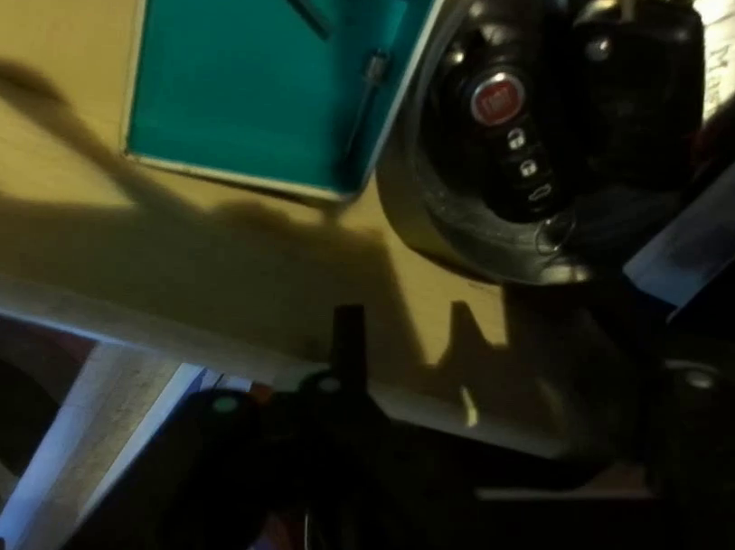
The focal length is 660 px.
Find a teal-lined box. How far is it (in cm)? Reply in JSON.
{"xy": [240, 79], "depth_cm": 17.9}
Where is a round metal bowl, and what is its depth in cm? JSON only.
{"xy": [443, 214], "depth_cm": 21.7}
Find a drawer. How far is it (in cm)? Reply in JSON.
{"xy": [41, 252], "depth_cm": 14.5}
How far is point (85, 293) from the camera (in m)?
0.144
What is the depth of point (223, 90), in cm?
18.0
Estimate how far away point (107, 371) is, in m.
1.777
